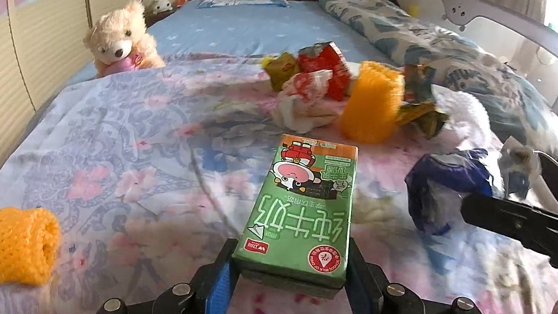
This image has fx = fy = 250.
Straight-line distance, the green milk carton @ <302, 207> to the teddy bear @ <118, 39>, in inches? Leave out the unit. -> 18.8
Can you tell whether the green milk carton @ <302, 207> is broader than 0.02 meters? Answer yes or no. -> Yes.
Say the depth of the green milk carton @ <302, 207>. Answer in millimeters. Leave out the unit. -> 115
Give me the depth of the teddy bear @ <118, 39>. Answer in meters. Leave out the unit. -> 0.324
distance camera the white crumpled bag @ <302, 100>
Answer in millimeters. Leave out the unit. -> 226
